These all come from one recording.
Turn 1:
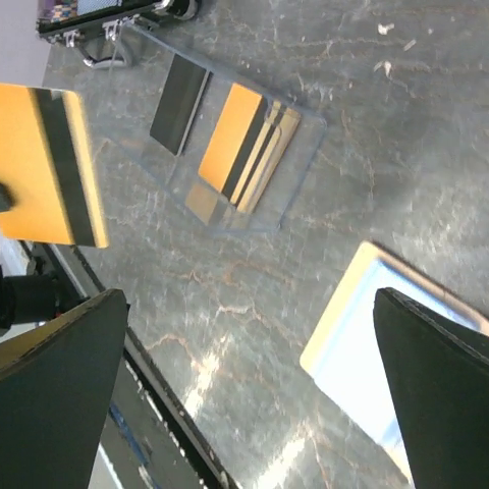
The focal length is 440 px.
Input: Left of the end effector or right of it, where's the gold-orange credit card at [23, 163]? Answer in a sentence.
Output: From the hand's current position, the gold-orange credit card at [23, 163] is to the left.
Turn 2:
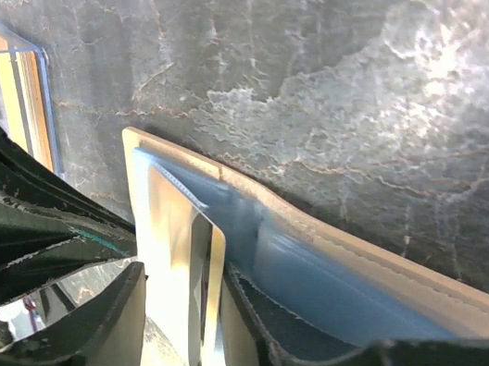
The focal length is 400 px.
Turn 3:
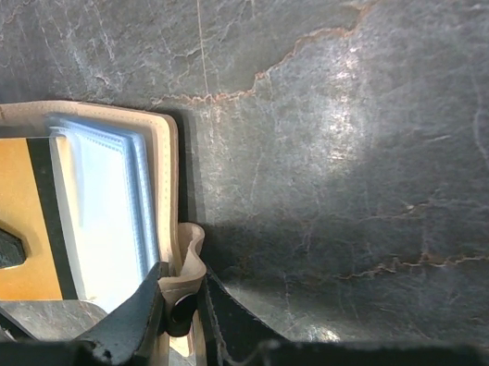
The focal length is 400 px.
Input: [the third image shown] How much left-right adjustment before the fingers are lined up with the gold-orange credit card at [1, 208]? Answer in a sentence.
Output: Measured sideways from the fingers, the position of the gold-orange credit card at [1, 208] is 8.3cm left.
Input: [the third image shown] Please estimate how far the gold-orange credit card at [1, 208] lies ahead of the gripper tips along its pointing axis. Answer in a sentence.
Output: The gold-orange credit card at [1, 208] lies ahead of the gripper tips, along the gripper axis, by 3.9cm.
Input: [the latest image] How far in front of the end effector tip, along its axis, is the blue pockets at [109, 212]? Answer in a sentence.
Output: Ignoring sideways offset, the blue pockets at [109, 212] are ahead of the fingertips along the approach axis by 2.5cm.
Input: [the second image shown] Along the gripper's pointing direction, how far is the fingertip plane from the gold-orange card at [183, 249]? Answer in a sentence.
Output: Only counting the approach direction, the gold-orange card at [183, 249] is forward of the fingertip plane by 1.2cm.
